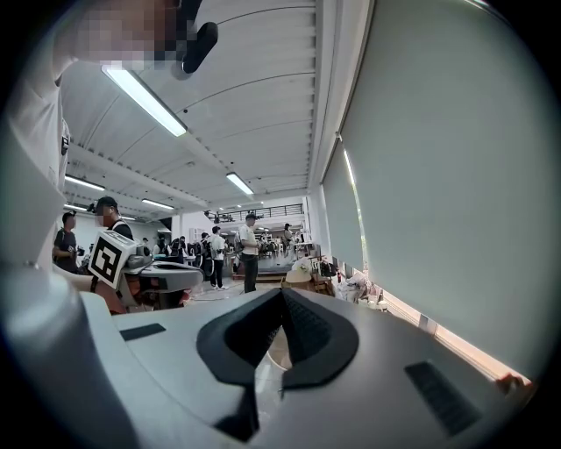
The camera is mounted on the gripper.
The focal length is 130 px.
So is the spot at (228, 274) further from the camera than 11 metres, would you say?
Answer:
no
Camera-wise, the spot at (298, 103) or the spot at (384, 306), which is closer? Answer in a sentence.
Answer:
Depth-wise, of the spot at (298, 103) and the spot at (384, 306), the nearer is the spot at (384, 306).
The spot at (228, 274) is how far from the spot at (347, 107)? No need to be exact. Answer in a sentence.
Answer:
A string stretched from the spot at (347, 107) to the spot at (228, 274) would measure 5.3 metres.
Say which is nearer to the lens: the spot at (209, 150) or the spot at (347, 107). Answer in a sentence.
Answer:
Measured from the camera, the closer of the spot at (209, 150) and the spot at (347, 107) is the spot at (347, 107).
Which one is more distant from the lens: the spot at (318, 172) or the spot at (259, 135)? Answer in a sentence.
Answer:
Between the spot at (318, 172) and the spot at (259, 135), the object deeper in the scene is the spot at (318, 172).
